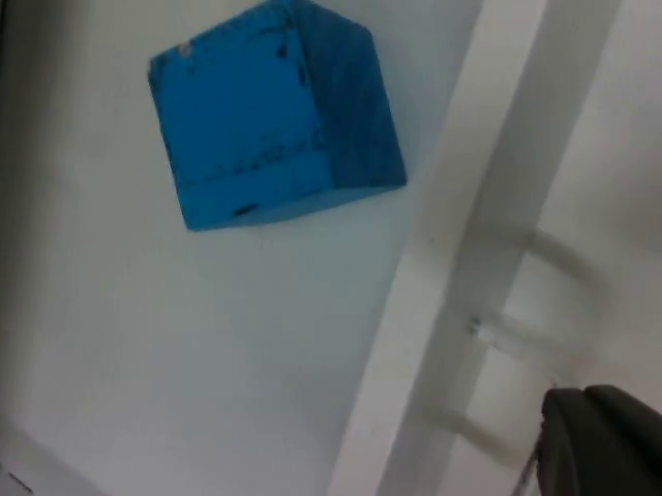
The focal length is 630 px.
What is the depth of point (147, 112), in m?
0.26
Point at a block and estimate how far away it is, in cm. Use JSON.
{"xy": [271, 113], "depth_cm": 16.6}
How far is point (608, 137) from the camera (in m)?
0.17
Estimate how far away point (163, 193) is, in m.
0.27
